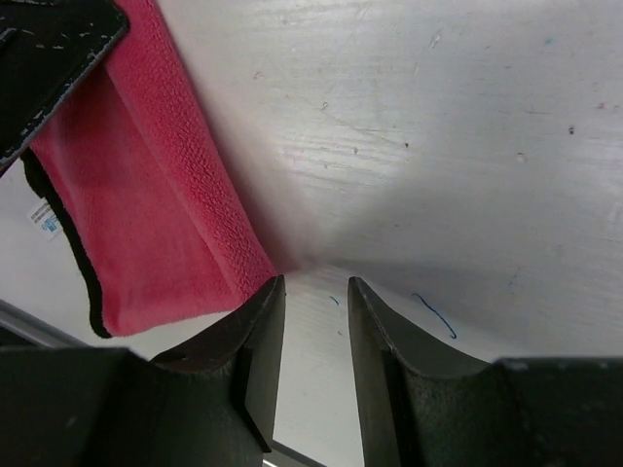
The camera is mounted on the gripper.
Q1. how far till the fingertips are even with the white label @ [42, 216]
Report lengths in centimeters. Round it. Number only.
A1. 11

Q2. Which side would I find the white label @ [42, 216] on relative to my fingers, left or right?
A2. left

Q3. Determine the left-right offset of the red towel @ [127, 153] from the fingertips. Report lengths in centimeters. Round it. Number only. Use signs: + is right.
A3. -9

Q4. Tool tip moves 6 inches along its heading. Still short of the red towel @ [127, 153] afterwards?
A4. no

